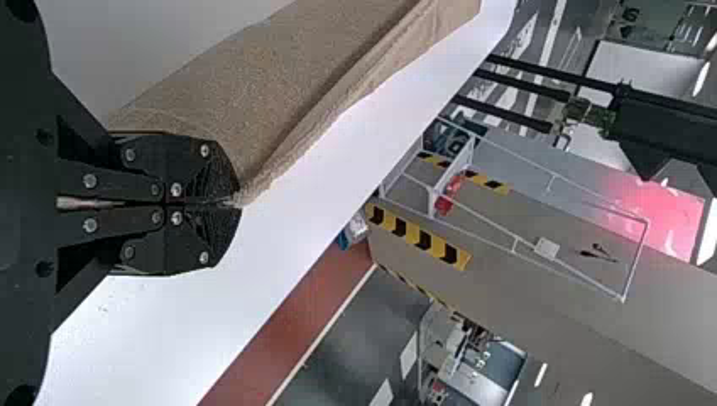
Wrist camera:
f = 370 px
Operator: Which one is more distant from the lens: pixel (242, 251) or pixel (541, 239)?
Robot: pixel (541, 239)
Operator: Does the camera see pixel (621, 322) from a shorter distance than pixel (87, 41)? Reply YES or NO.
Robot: NO
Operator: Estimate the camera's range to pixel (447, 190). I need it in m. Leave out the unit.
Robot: 2.35
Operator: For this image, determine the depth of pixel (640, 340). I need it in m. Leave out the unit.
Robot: 1.88
